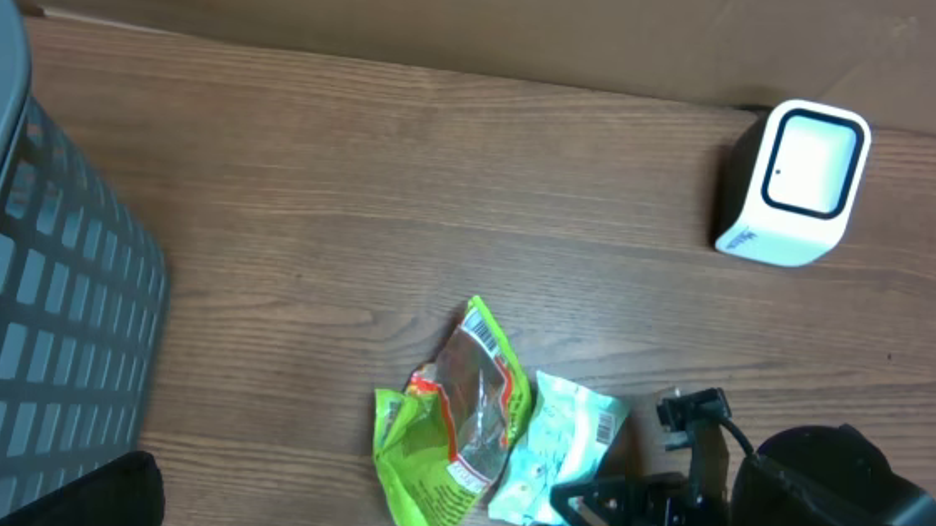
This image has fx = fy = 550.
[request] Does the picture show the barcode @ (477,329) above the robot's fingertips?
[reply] Yes.
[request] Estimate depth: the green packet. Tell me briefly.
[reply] Looks like 41 centimeters.
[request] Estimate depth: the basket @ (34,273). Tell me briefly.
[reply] Looks like 27 centimeters.
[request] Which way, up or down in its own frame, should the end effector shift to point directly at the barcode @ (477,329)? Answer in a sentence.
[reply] You'd move down.
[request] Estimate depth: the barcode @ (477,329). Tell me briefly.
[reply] Looks like 43 centimeters.
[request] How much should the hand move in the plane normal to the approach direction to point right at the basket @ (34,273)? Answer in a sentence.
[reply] It's 20 centimeters to the left and 4 centimeters down.
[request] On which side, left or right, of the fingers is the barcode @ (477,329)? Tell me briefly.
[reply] Should be right.
